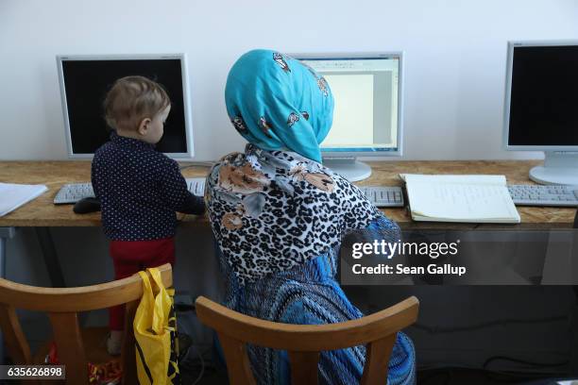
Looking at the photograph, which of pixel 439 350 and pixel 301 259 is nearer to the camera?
pixel 301 259

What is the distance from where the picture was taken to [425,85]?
2066 millimetres

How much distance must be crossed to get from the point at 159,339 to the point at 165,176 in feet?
1.50

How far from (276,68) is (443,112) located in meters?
1.00

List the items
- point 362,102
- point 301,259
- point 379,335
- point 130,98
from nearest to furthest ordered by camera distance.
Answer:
1. point 379,335
2. point 301,259
3. point 130,98
4. point 362,102

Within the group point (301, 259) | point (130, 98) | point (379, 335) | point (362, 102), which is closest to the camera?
point (379, 335)

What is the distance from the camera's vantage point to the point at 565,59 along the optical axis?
1.77m

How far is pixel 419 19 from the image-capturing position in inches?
79.0

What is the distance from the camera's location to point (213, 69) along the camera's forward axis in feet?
6.88

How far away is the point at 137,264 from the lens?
1666 mm

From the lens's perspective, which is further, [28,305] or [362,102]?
[362,102]

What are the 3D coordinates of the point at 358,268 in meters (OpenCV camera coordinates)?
(0.20, 0.22, 1.75)

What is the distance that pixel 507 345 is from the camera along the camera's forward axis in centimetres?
222

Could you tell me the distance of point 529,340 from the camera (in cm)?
222

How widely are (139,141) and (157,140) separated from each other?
0.07 m

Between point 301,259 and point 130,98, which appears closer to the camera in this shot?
point 301,259

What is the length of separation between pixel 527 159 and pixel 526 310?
557mm

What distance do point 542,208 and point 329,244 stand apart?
740 millimetres

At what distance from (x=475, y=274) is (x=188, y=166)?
1.11 meters

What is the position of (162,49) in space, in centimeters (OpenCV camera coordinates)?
(-44, -50, 210)

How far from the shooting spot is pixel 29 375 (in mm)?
1374

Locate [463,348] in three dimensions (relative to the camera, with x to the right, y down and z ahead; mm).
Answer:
(653, 585, 2238)

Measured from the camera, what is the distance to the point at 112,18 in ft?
6.81
